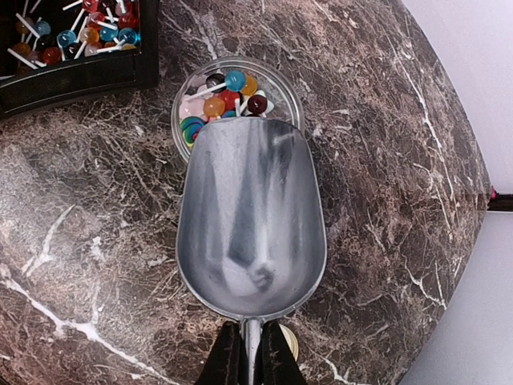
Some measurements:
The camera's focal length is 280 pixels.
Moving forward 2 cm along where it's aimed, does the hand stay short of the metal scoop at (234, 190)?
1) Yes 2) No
1
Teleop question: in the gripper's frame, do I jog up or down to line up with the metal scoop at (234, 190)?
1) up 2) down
1
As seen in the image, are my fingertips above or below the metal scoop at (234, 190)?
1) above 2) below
2
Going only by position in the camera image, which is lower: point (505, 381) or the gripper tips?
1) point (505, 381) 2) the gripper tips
1
